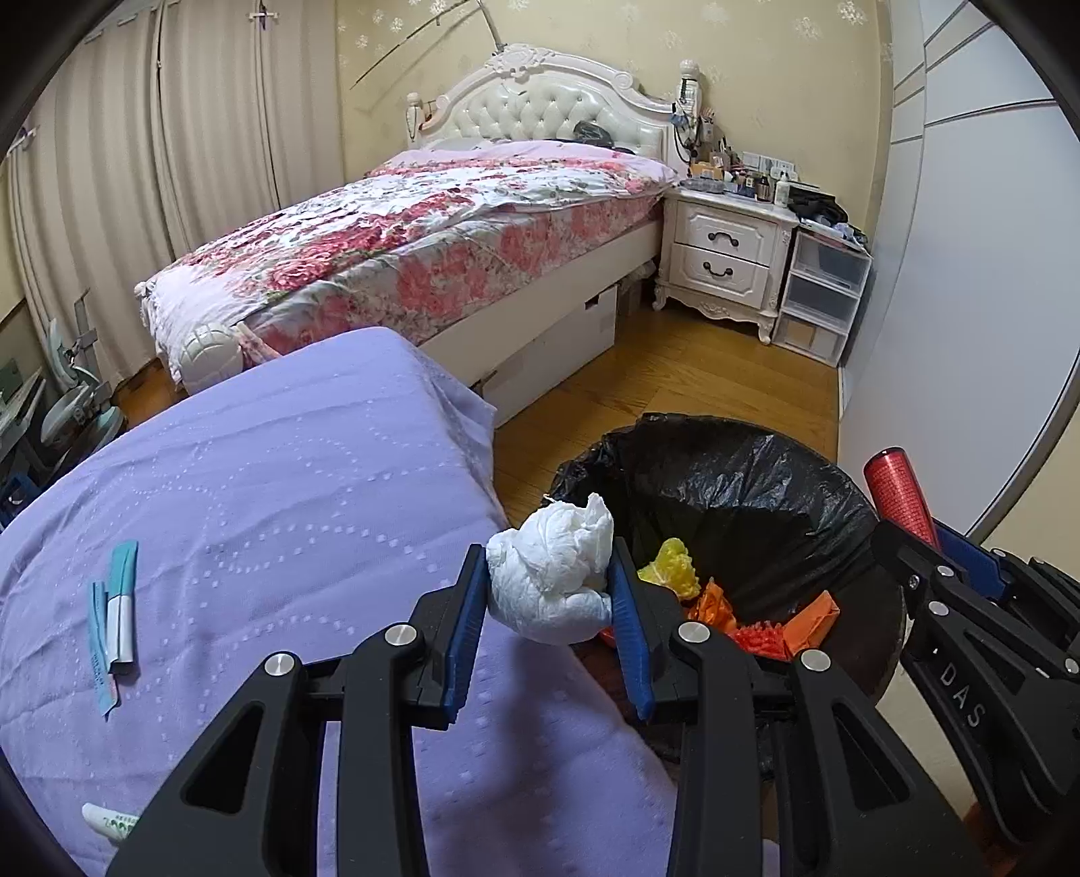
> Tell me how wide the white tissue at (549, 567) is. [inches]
1.2 in.
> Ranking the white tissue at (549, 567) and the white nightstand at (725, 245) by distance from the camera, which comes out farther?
The white nightstand.
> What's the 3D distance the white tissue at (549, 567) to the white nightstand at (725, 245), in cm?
167.3 cm.
